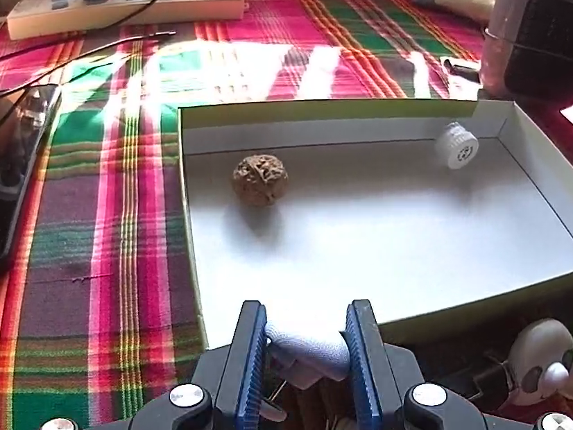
1. the walnut near (261,179) broader than 5 centimeters
no
2. Estimate how far from the lens the box near (445,251) is. A rough figure will do. Reply in plain English.
Estimated at 23 centimeters.
3. Estimate the distance between the camera and the walnut near (261,179). A rough figure will do. Reply in plain English.
21 centimeters, roughly.
